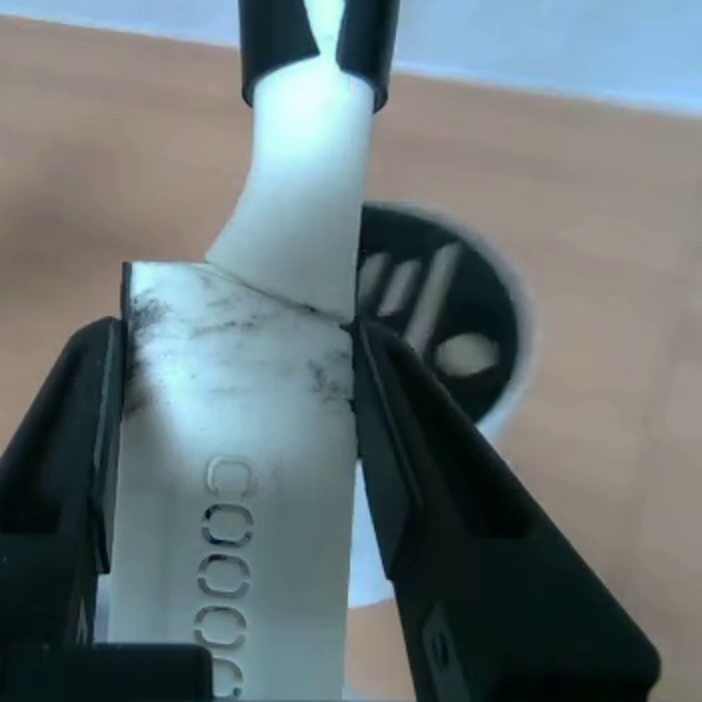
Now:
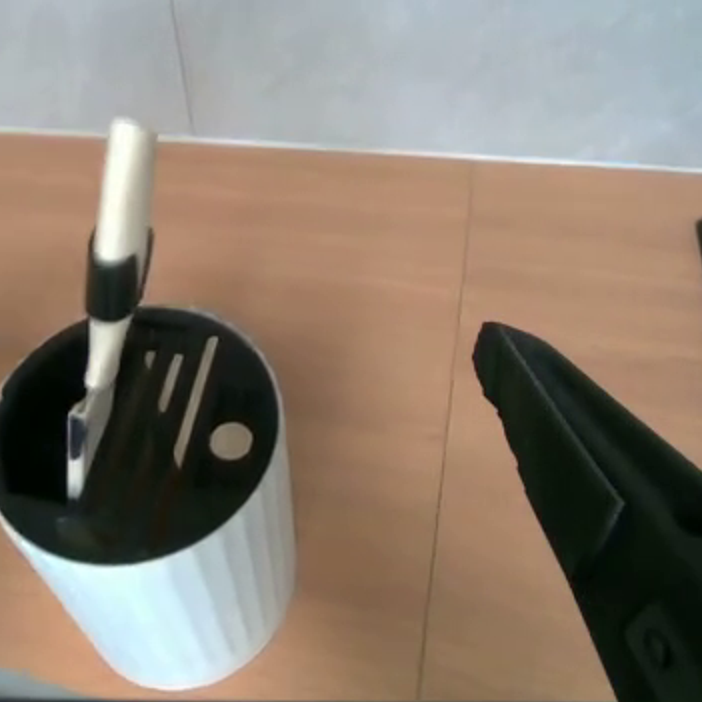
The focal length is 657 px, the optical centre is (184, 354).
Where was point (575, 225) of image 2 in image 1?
out of view
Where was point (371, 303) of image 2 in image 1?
[581, 259]
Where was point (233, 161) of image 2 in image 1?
[434, 84]
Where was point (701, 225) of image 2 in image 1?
out of view
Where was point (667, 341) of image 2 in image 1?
out of view
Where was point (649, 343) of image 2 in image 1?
out of view
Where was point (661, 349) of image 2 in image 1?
out of view
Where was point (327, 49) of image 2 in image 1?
out of view
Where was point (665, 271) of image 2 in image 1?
out of view
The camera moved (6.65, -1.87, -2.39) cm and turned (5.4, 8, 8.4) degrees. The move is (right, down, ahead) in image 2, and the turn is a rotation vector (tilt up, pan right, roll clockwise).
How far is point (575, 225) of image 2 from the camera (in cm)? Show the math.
Same point in image 1: out of view, so can't triangulate
Depth ≈ 60.2 cm
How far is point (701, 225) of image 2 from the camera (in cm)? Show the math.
Same point in image 1: out of view, so can't triangulate
Depth ≈ 55.8 cm
